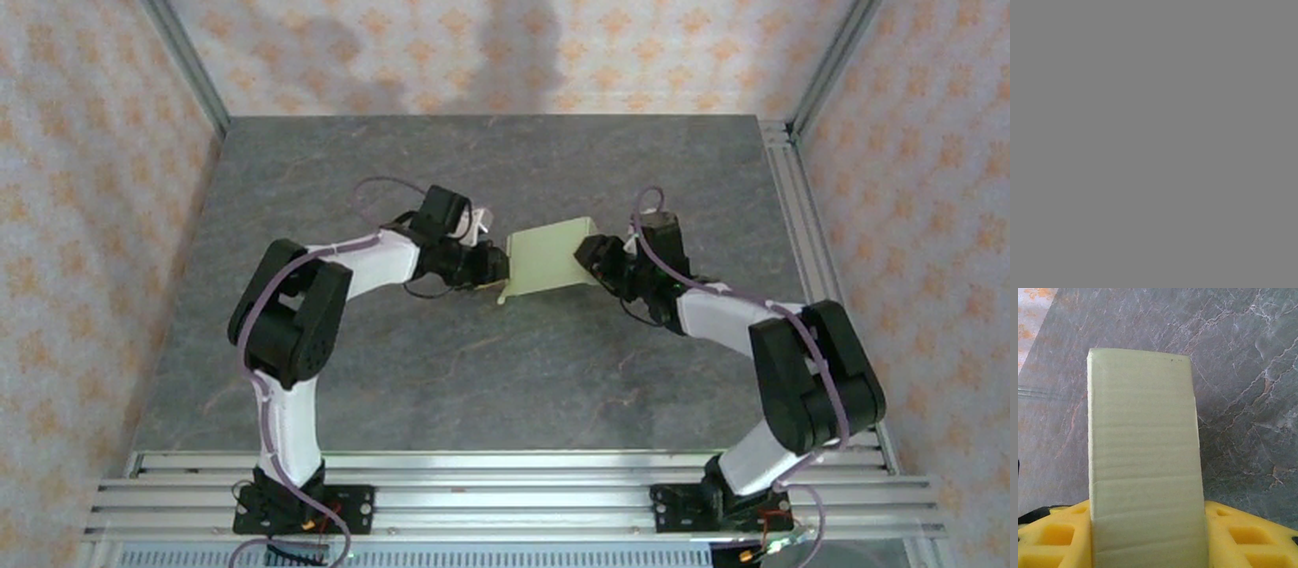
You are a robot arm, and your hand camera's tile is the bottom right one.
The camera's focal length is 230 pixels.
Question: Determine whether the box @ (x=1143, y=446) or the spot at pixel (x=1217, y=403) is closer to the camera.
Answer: box @ (x=1143, y=446)

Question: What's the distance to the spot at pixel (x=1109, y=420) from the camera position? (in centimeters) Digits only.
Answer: 7.8

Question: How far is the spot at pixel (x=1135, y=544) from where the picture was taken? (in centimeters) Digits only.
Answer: 7.4

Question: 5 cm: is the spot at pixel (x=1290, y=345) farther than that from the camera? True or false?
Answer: True.

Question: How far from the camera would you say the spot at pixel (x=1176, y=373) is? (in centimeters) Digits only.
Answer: 8.7

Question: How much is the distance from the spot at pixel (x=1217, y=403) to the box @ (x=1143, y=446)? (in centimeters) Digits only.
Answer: 9.7

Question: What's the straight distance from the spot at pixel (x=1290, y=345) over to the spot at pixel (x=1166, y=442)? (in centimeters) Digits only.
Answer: 9.8

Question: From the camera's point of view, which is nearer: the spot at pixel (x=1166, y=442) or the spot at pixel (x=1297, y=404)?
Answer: spot at pixel (x=1166, y=442)

